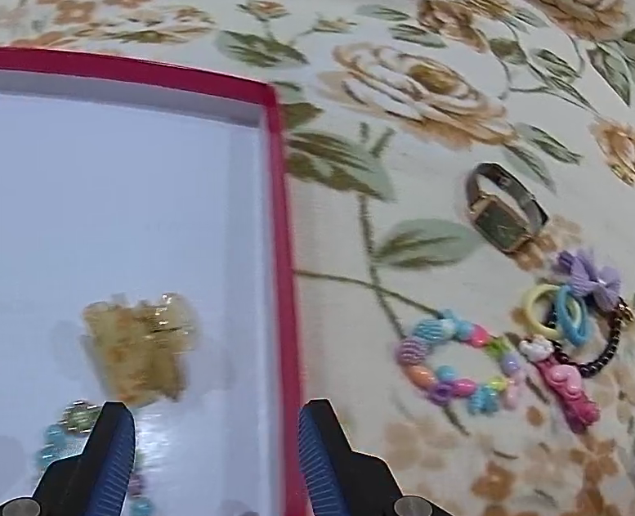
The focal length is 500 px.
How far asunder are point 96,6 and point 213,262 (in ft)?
0.83

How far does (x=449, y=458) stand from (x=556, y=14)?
0.63m

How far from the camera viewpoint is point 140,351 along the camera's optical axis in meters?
0.16

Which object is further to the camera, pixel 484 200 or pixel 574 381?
pixel 484 200

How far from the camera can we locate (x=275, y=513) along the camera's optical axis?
0.16 meters

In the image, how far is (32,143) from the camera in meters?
0.22

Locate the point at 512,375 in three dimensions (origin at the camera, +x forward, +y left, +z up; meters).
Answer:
(0.232, -0.098, -0.056)

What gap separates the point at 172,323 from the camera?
0.562 ft

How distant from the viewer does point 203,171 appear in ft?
0.82

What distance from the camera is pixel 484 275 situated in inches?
10.75

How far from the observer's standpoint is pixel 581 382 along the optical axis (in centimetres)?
25.0

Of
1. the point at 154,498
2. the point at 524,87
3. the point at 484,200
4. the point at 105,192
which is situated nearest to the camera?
the point at 154,498

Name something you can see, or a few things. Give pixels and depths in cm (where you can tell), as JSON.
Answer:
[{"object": "gold clip", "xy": [139, 349], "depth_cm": 16.3}, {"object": "beaded bracelet", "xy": [143, 513]}, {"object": "red-rimmed box", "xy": [283, 251], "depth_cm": 20.8}]

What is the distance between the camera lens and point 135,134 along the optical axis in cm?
25.0

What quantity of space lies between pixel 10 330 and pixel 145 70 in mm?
160

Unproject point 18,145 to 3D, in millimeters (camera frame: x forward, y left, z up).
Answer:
(219, 149, 60)

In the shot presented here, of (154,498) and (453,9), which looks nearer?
(154,498)

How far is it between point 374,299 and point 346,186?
75mm
